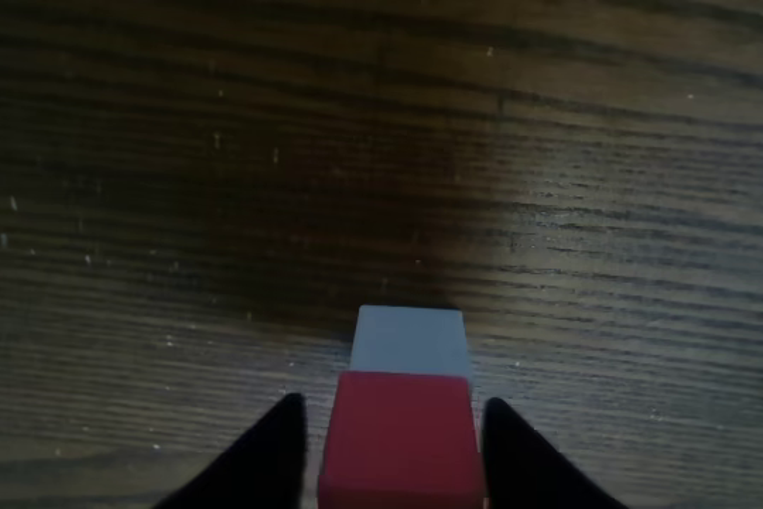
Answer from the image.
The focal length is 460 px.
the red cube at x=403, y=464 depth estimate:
7 cm.
